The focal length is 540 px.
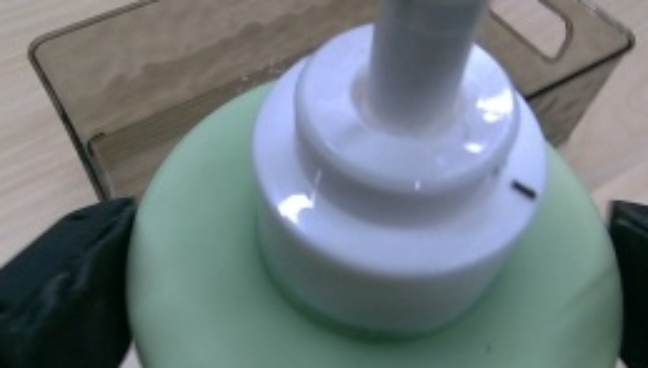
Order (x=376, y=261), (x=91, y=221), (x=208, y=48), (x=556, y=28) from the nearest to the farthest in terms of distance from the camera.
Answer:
1. (x=376, y=261)
2. (x=91, y=221)
3. (x=208, y=48)
4. (x=556, y=28)

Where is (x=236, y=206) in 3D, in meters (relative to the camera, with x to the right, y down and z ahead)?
(-0.014, 0.004, 0.086)

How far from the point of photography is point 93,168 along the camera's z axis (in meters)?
0.229

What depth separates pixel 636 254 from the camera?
83mm

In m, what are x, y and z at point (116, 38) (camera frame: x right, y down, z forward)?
(-0.108, -0.076, 0.282)

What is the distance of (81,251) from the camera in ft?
0.249

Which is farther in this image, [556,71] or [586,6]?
[556,71]

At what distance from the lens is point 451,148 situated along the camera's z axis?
0.202 feet

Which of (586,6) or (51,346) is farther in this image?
(586,6)

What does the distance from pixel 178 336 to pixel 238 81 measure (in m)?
0.291

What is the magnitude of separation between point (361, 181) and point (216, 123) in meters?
0.044

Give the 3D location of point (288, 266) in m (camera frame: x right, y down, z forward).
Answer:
(-0.005, 0.011, 0.070)

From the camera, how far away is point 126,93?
313 mm

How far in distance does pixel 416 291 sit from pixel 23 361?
4.6 centimetres

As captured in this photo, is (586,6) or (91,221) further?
(586,6)

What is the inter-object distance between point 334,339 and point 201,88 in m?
0.289

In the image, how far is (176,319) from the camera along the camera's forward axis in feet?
0.252

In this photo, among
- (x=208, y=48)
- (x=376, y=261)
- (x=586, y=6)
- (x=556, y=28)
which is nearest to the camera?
(x=376, y=261)

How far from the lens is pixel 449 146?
0.203 ft

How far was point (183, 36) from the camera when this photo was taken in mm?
306

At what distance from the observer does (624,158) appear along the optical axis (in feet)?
1.079

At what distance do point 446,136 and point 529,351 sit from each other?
0.117 feet
